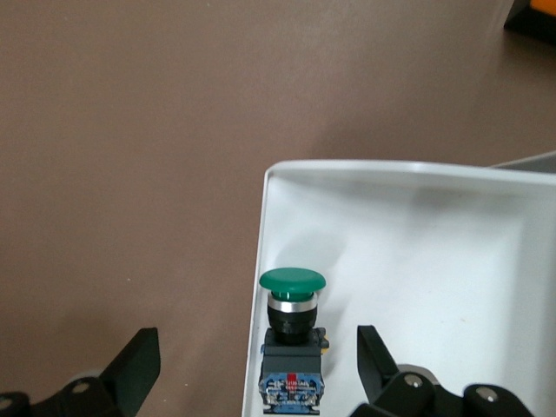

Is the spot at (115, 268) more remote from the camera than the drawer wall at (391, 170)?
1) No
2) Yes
2

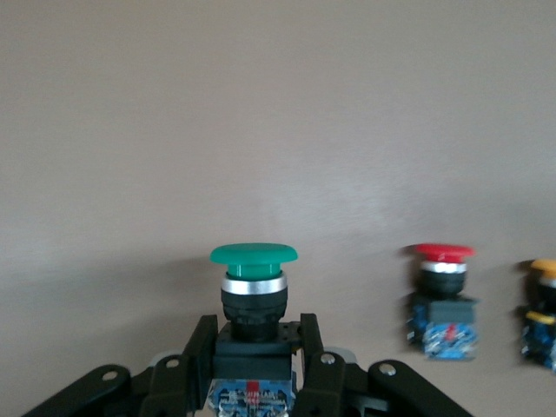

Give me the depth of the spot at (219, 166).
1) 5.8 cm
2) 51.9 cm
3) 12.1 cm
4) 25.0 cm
4

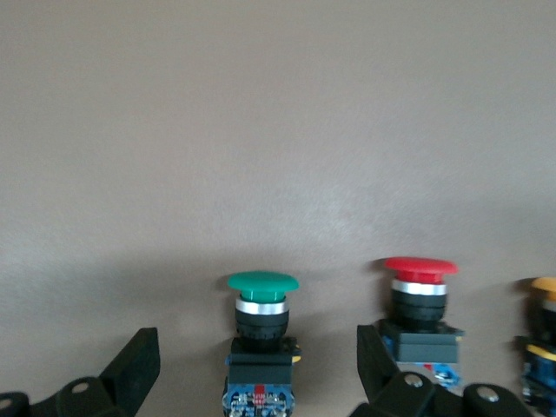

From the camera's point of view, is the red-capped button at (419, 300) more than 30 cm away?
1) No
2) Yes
1

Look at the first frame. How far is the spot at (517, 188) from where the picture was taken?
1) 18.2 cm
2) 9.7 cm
1

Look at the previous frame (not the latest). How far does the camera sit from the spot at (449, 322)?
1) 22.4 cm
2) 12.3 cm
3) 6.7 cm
1

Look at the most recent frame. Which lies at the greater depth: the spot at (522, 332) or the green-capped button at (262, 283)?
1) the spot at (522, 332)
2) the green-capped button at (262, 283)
1

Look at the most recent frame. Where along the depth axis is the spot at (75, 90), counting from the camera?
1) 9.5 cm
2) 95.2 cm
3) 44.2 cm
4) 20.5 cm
4

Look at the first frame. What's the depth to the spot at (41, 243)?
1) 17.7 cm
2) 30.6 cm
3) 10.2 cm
2

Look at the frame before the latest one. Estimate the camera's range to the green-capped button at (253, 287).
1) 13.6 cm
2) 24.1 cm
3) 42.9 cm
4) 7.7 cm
1

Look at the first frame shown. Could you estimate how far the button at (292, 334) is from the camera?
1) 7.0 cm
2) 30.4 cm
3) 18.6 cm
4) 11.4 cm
3

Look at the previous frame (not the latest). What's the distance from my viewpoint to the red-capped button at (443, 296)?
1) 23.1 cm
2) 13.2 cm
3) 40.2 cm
1

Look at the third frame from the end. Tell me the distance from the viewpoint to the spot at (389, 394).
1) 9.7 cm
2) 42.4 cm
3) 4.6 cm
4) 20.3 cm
1

